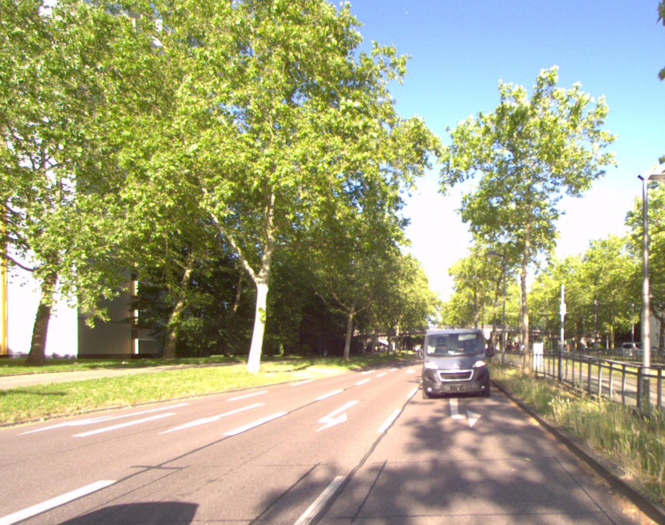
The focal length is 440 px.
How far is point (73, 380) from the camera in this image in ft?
61.9

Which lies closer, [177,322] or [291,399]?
[291,399]

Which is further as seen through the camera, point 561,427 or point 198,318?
point 198,318

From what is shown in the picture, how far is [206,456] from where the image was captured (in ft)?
25.1

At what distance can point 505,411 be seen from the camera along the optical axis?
1002 centimetres

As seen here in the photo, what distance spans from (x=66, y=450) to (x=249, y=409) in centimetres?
525

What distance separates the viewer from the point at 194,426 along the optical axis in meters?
10.9

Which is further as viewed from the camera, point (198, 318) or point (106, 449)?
point (198, 318)

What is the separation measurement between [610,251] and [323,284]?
1124 inches

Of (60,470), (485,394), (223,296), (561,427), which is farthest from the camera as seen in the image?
(223,296)

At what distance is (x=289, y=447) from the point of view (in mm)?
7880

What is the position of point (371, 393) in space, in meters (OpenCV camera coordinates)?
(1.44, 4.87, 16.34)

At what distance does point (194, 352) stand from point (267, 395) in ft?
76.6

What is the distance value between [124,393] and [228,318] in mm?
25553

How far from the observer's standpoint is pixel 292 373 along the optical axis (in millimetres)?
26700

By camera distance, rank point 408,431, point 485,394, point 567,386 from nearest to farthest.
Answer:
1. point 408,431
2. point 567,386
3. point 485,394

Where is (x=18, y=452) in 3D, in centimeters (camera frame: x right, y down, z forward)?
(-549, 348, 897)

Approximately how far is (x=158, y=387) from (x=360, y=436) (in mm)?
11448

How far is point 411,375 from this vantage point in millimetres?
25384

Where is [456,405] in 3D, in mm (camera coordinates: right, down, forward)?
(3453, 3960, 11688)

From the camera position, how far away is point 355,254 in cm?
2666

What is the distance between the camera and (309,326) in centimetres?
5575

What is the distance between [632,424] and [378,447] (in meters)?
4.27
